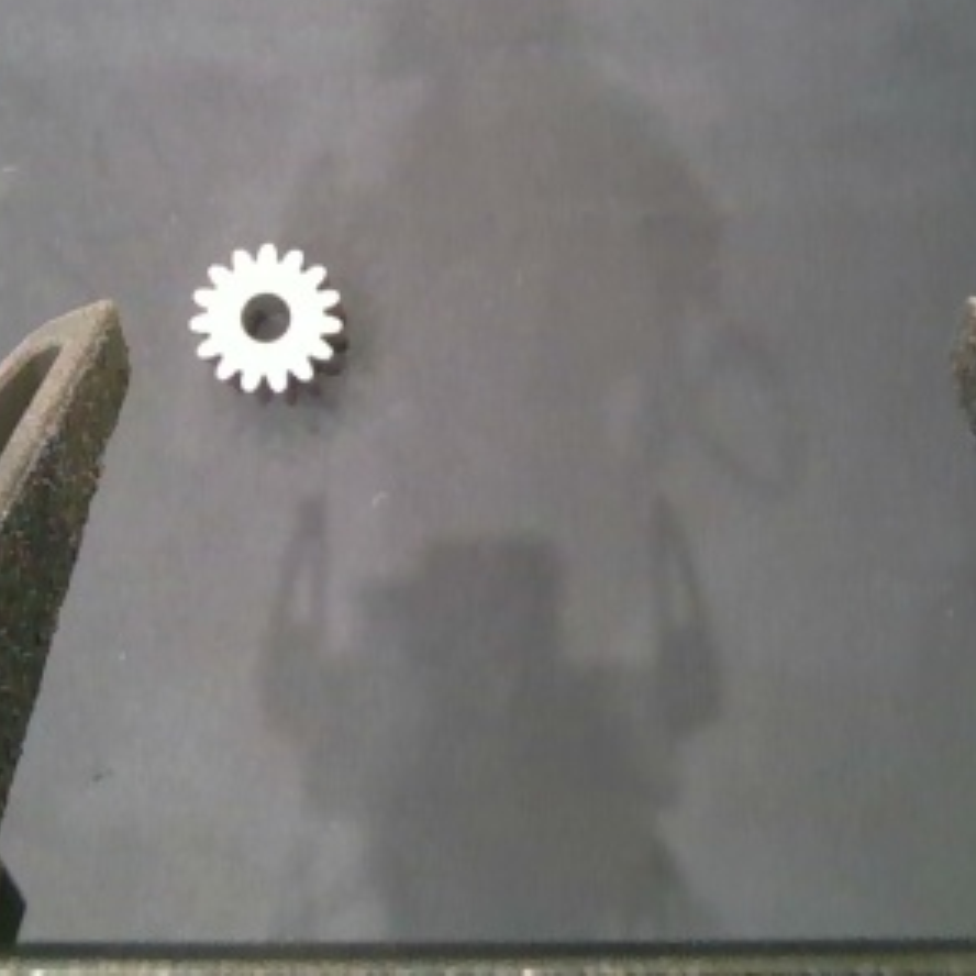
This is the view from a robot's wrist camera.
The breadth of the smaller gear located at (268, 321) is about 4 cm.
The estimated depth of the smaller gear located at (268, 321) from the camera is 32 cm.
